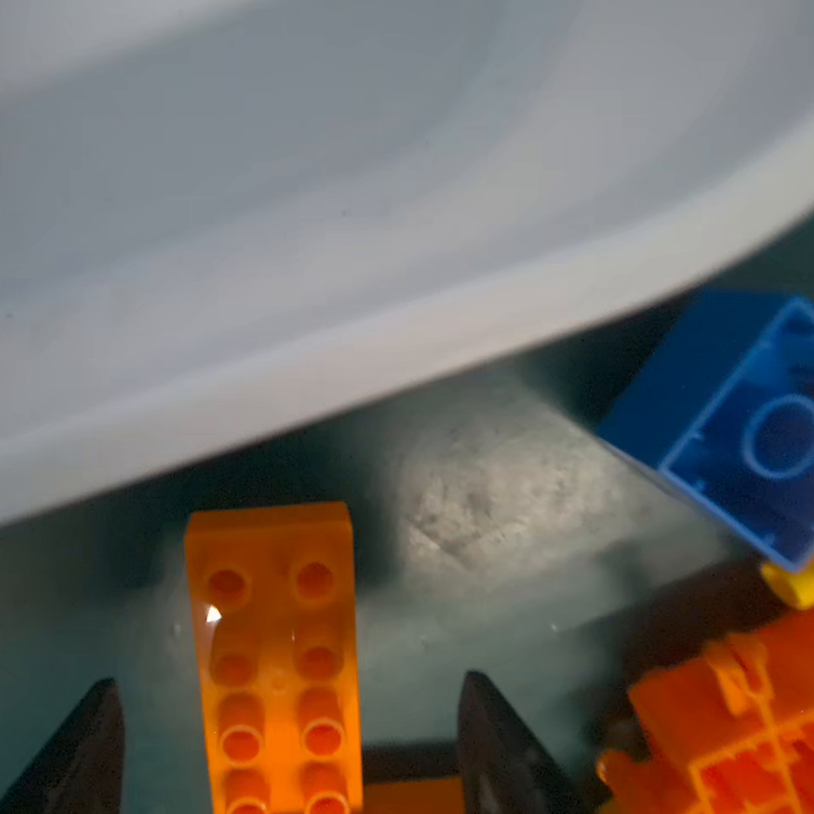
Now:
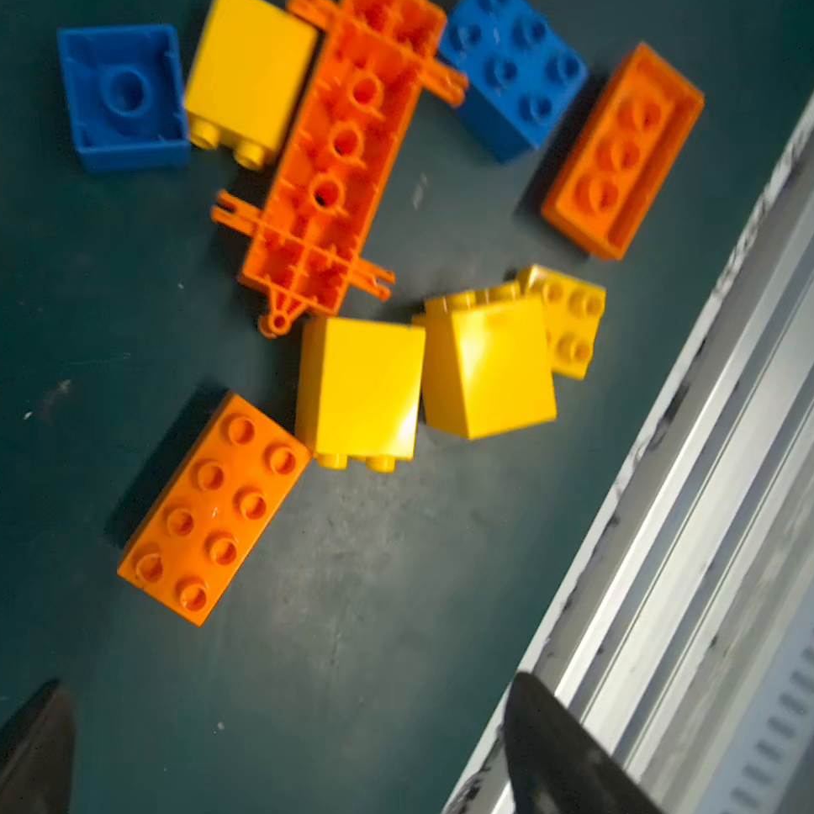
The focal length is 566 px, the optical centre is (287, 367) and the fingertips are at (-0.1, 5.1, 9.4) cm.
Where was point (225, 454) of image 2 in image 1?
out of view
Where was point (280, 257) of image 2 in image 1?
[752, 777]
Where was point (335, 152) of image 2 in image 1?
out of view
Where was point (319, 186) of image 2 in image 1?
out of view
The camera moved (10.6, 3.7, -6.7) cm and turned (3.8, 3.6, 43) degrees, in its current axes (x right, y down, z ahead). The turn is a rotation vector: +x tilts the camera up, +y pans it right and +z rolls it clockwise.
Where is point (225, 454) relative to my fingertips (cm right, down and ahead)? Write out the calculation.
Match in image 1: out of view, so can't triangulate
Depth ≈ 17.7 cm
Right of the camera ≈ -1.9 cm
Down from the camera ≈ 2.5 cm
From the fingertips = (right, down, depth) − fingertips = (-1.9, 2.5, 17.7) − (-0.1, 5.1, 9.4) = (-1.8, -2.6, 8.3) cm
Would closing now pinch that exact spot? no
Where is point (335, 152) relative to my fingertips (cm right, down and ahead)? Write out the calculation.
Match in image 1: out of view, so can't triangulate
Depth ≈ 17.5 cm
Right of the camera ≈ 1.5 cm
Down from the camera ≈ -6.2 cm
From the fingertips = (right, down, depth) − fingertips = (1.5, -6.2, 17.5) − (-0.1, 5.1, 9.4) = (1.6, -11.3, 8.1) cm
Would closing now pinch that exact spot? no
